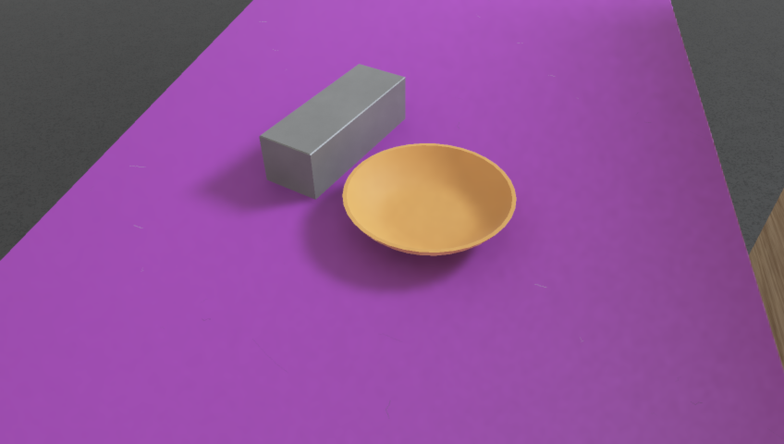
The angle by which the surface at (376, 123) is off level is 90°.
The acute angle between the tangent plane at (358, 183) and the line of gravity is 37°.
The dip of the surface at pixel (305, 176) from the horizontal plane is 90°.
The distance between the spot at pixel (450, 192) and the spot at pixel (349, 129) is 0.100 metres.
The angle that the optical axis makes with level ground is 41°.
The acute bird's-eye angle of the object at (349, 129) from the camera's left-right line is 58°.
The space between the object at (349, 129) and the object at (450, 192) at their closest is 0.025 metres.
